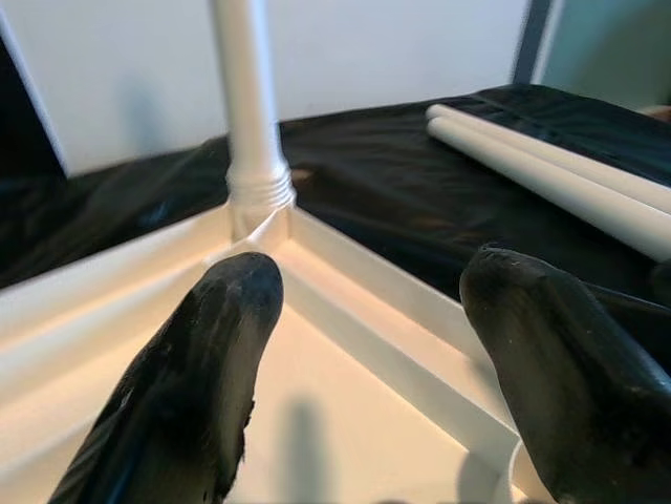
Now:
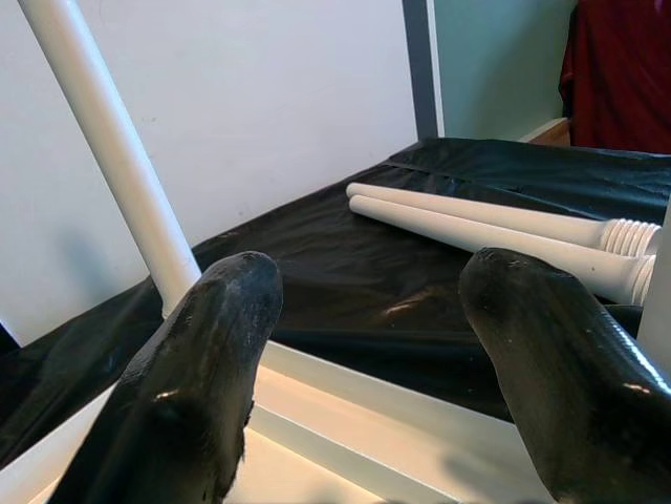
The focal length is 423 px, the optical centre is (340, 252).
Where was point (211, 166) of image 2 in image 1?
[296, 43]
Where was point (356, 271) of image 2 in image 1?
[423, 192]
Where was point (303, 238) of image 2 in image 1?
[370, 148]
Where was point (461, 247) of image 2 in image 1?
[545, 196]
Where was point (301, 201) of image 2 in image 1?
[375, 110]
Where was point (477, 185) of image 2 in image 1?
[571, 142]
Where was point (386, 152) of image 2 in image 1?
[473, 85]
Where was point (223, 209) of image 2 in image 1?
[297, 94]
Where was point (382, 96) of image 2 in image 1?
[492, 19]
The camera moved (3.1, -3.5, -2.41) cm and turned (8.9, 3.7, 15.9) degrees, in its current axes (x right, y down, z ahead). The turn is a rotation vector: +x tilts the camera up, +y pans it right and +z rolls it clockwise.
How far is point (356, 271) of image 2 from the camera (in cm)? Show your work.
Match in image 1: (423, 192)
Lens distortion: small
With the camera's turn undone = (423, 192) rotated by (-8.9, -3.7, -15.9) degrees = (384, 241)
Disparity in y = 241 - 271 = -30 px
Pixels from centre = 241 - 252 = -11 px
Depth = (focal length × move down - pixels from centre × move ahead) / disparity = (423 × (-3.5) - (-11) × (-2.41)) / (-30) = (-1480.5 - 26.51) / (-30) = -1507.01 / (-30) = 50.2 cm
